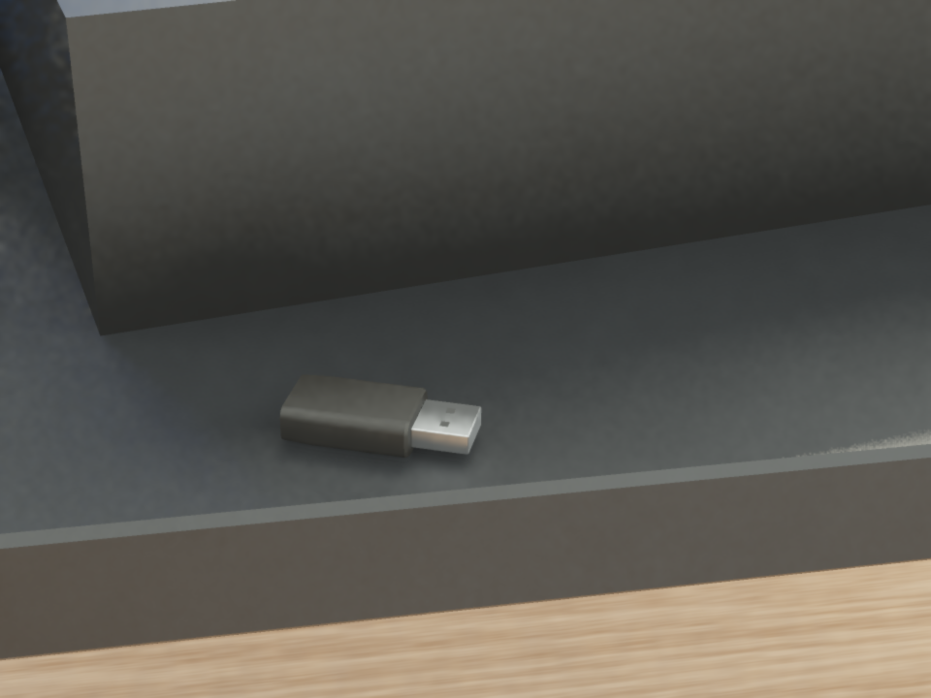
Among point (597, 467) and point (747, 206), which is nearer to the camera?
point (597, 467)

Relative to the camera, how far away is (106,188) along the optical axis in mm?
380

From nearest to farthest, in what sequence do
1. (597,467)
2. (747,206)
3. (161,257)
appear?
(597,467), (161,257), (747,206)

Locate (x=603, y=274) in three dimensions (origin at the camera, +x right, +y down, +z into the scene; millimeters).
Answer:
(34, -18, 425)

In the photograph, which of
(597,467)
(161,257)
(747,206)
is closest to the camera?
(597,467)

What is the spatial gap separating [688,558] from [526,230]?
0.100 m

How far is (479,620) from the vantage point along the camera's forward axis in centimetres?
149.1

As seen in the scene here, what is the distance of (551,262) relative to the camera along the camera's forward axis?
429 mm

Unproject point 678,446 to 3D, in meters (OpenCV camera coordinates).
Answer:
(0.044, 0.020, 0.358)

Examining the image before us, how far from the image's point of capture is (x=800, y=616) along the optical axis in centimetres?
150.1

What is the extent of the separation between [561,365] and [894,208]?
0.124 metres

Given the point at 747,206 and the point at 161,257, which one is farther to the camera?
the point at 747,206

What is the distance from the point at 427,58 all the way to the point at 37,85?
4.37 inches

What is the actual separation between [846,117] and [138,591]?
21.6 centimetres

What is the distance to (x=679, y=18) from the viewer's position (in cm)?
41.0

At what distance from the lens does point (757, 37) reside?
16.52 inches

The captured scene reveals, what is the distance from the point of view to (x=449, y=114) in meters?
0.401

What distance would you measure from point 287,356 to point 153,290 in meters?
0.035

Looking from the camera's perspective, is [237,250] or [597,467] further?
[237,250]

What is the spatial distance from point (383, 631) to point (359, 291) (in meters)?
1.094

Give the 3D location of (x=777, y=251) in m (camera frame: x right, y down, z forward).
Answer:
(0.078, -0.024, 0.437)

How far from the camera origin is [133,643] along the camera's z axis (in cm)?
34.5

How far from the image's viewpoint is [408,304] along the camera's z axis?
411 mm
